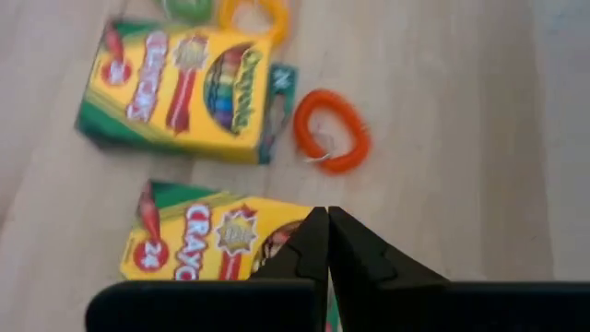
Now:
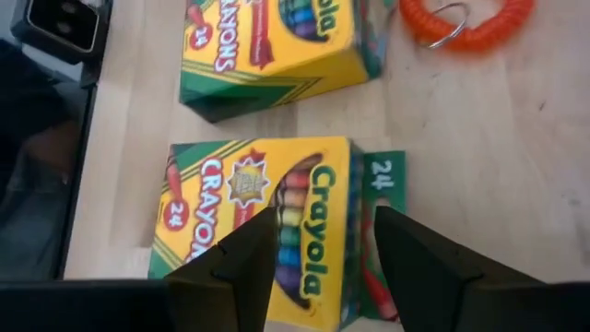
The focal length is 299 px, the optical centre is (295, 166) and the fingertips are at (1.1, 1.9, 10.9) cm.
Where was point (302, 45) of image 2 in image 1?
[217, 129]
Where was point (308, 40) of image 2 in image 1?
[223, 127]
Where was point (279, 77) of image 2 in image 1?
[190, 147]
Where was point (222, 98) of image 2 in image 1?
[126, 142]
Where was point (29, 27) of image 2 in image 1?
out of view
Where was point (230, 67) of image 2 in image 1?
[143, 120]
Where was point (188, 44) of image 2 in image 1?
[99, 73]
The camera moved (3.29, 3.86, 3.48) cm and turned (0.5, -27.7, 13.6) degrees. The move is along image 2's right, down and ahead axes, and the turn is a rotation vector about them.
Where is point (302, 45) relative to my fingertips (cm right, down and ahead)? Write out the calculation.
Same point in image 1: (217, 129)
Lens distortion: small
With the camera's turn undone = (217, 129) rotated by (-0.5, 27.7, -13.6) degrees = (357, 134)
Disparity in y = 134 - 45 = 89 px
Pixels from centre = 134 - 166 = -32 px
Depth = (focal length * move down - pixels from centre * move ahead) / disparity = (299 * 3.86 - (-32) * 3.48) / 89 = (1154.14 - (-111.36)) / 89 = 1265.5 / 89 = 14.2 cm
Right of the camera = (x - centre x) * depth / focal length = (302 - 295) * 14.2 / 299 = 0.3 cm
Down from the camera = (y - centre y) * depth / focal length = (45 - 166) * 14.2 / 299 = -5.7 cm
Offset = (right, down, depth) - fingertips = (0.3, -5.7, 14.2) - (1.1, 1.9, 10.9) = (-0.8, -7.6, 3.3) cm
Between the fingers? no
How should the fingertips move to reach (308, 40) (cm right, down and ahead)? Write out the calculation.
Same point in image 1: (223, 127)
Lens distortion: small
With the camera's turn undone = (223, 127) rotated by (-0.5, 27.7, -13.6) degrees = (362, 130)
Disparity in y = 130 - 40 = 90 px
Pixels from centre = 130 - 166 = -36 px
Depth = (focal length * move down - pixels from centre * move ahead) / disparity = (299 * 3.86 - (-36) * 3.48) / 90 = (1154.14 - (-125.28)) / 90 = 1279.42 / 90 = 14.2 cm
Right of the camera = (x - centre x) * depth / focal length = (308 - 295) * 14.2 / 299 = 0.6 cm
Down from the camera = (y - centre y) * depth / focal length = (40 - 166) * 14.2 / 299 = -6.0 cm
Offset = (right, down, depth) - fingertips = (0.6, -6.0, 14.2) - (1.1, 1.9, 10.9) = (-0.5, -7.9, 3.3) cm
Between the fingers? no
